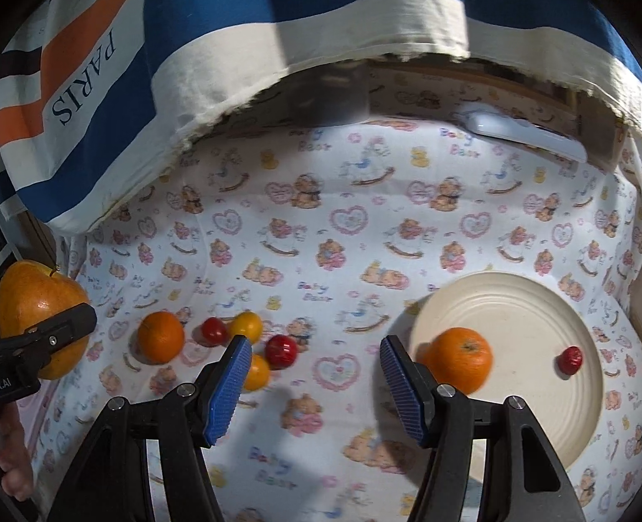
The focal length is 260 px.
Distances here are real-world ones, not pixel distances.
Distance (the spot at (489, 228), the spot at (241, 459)):
30.1cm.
deeper object, the spot at (511, 352) vs the striped fabric seen at (191, 75):
The spot at (511, 352).
the spot at (425, 222) z-depth:
23.3cm.
farthest of the spot at (440, 297) and the spot at (458, 104):
The spot at (458, 104).
camera depth of the spot at (241, 459):
13.1cm.
closest to lens, the spot at (489, 228) or the spot at (332, 436):
The spot at (332, 436).
